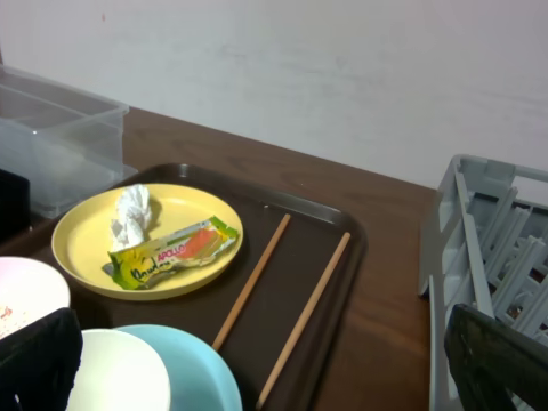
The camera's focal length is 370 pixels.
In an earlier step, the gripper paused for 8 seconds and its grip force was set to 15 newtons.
Can you see whether the spot at x=215, y=123 or the spot at x=481, y=113 is farther from the camera?
the spot at x=215, y=123
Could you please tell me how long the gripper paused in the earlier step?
The gripper paused for 8 seconds.
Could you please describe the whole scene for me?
A dark brown tray on a wooden surface holds a yellow plate with a crumpled white item and a colourful wrapper, two wooden sticks, and some blue and white dishware. A clear plastic container is on the left and a grey rack is on the right, with a pale wall behind. Dark gripper fingers are visible at the lower edges.
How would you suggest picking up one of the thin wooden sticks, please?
Pinch it gently near the middle.
Q: distance between the spot at x=448, y=46 and the spot at x=481, y=113?
0.102 metres
How much depth separates the blue bowl near x=201, y=371 from the rack near x=533, y=251?
0.105 metres
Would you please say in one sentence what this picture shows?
The picture shows used-looking tableware and a snack wrapper on a tabletop, between a see-through container and a slatted rack.
